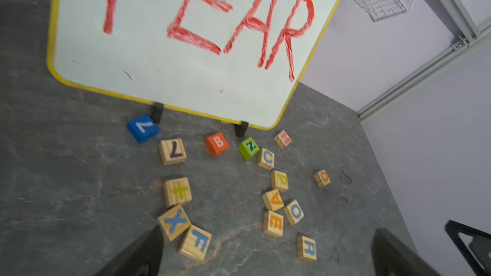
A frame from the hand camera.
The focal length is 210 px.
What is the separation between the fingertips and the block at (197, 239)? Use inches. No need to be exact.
Close to 8 inches.
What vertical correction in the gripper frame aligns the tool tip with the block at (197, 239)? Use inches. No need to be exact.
It's 6 inches down.
